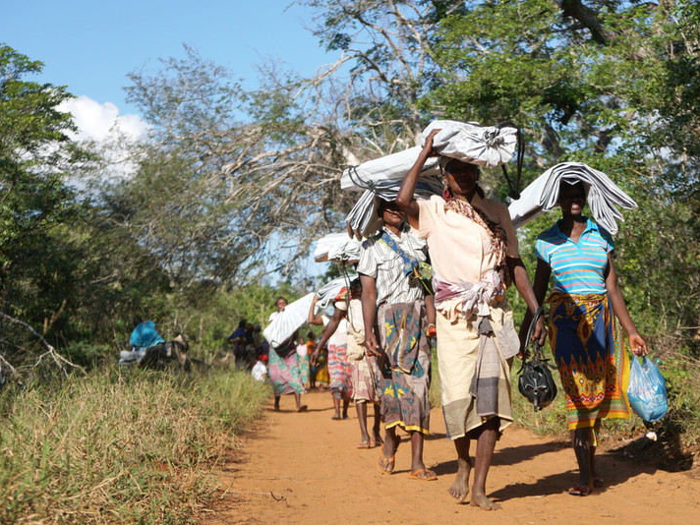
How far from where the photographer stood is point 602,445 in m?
7.09

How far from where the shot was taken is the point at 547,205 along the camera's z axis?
549 centimetres

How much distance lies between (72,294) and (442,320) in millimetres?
9483

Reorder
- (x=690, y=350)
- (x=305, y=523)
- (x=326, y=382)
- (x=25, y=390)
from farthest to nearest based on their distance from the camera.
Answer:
(x=326, y=382) > (x=690, y=350) > (x=25, y=390) > (x=305, y=523)

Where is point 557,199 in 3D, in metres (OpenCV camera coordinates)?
(1.48, -0.45, 5.60)

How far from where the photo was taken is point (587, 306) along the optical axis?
5380 mm

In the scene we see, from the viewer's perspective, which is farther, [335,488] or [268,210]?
[268,210]

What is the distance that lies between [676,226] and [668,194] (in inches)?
17.5

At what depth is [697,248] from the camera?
8.40m

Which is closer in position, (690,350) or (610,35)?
(690,350)

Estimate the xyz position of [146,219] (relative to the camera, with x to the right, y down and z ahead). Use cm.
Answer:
(-408, -86, 1592)

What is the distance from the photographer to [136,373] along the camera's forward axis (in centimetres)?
799

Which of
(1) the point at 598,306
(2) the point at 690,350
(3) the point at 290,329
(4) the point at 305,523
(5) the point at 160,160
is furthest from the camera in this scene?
(5) the point at 160,160

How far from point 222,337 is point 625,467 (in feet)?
69.6

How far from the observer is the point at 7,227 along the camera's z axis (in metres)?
9.83

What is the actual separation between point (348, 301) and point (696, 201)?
3.97m

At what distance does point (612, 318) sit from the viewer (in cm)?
549

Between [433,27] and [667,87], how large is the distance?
373 inches

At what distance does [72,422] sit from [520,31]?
34.5ft

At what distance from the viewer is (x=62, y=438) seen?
4.56m

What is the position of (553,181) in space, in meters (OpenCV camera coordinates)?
(1.42, -0.57, 5.52)

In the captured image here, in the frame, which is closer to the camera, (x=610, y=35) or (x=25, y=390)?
(x=25, y=390)

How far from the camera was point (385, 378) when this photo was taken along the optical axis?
20.9 ft
